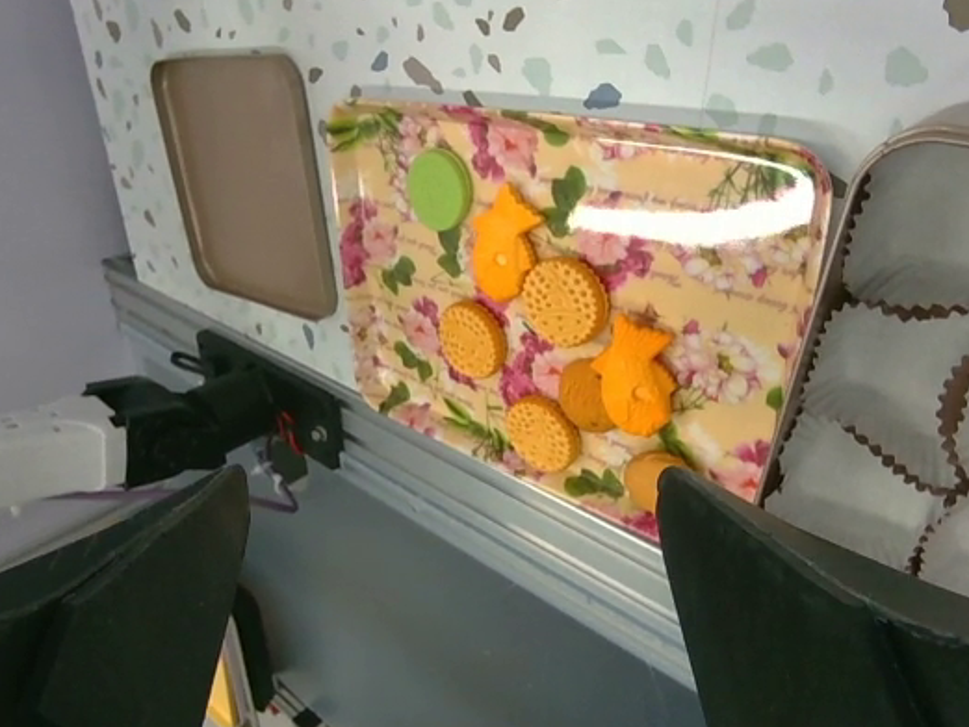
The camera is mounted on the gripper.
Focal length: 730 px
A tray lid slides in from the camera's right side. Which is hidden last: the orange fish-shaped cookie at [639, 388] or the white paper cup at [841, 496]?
The orange fish-shaped cookie.
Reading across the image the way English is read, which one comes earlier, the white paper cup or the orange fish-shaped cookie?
The orange fish-shaped cookie.
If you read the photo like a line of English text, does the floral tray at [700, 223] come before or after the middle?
After.
